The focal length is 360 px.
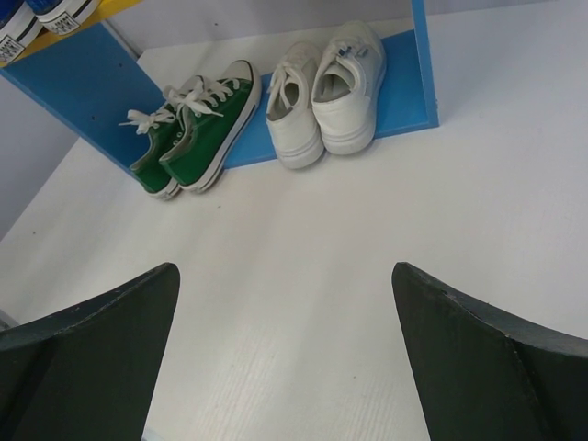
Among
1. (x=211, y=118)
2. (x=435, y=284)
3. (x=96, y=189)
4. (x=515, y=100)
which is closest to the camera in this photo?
(x=435, y=284)

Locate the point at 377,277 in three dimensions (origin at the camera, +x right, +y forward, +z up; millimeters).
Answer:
(91, 395, -59)

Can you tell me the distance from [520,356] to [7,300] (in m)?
0.825

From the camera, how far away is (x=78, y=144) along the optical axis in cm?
84.9

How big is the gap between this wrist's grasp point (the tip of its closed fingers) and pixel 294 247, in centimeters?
30.9

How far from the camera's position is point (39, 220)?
752 mm

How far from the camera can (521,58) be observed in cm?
46.0

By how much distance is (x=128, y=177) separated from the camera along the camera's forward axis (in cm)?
69.1

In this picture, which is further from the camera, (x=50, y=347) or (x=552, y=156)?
(x=552, y=156)

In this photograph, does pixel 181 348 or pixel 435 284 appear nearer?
pixel 435 284

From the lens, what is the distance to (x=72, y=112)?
530mm

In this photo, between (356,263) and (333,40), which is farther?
(333,40)

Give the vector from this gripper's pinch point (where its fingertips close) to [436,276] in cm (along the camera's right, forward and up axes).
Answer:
(15.1, 22.0, -3.4)

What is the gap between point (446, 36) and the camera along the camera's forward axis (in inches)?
20.98

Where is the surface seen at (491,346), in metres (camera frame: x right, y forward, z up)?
(0.043, 0.078, -0.027)

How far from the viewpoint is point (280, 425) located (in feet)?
1.176

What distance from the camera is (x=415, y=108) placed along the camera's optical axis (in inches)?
18.62

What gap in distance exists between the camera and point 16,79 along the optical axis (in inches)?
18.28

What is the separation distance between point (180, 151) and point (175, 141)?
65mm

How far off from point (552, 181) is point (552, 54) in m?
0.191

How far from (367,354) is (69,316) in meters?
0.319

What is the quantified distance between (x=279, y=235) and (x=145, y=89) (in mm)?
414

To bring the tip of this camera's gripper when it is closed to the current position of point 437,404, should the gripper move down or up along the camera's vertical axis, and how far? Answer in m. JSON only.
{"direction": "down", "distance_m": 0.034}

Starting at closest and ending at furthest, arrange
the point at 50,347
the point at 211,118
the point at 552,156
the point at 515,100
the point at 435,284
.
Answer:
1. the point at 50,347
2. the point at 435,284
3. the point at 552,156
4. the point at 515,100
5. the point at 211,118

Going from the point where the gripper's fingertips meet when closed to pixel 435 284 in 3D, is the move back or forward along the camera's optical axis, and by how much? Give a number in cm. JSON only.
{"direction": "back", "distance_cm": 3.4}

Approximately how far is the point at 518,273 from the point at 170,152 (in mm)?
467

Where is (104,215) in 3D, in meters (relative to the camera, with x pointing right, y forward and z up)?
(-0.351, 0.662, 0.015)
